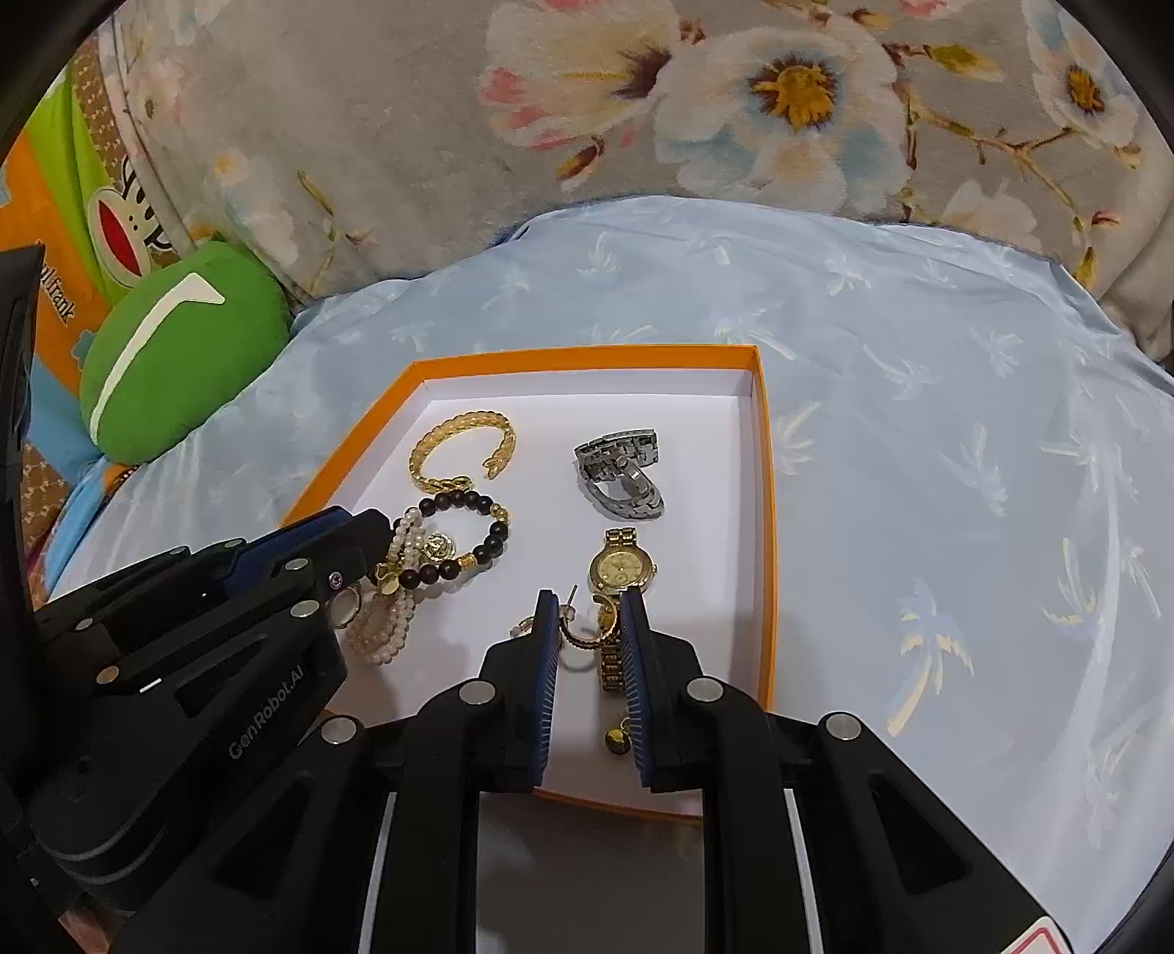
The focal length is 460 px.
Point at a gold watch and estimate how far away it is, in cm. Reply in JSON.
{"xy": [621, 564], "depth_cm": 16.5}
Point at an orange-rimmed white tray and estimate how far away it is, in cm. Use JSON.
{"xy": [711, 594], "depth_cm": 15.6}
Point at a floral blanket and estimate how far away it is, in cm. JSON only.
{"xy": [360, 140], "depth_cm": 29.8}
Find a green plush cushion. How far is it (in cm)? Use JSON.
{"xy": [221, 362], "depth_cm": 39.0}
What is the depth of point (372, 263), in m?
0.427
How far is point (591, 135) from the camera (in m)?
0.297
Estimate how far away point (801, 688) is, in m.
0.125
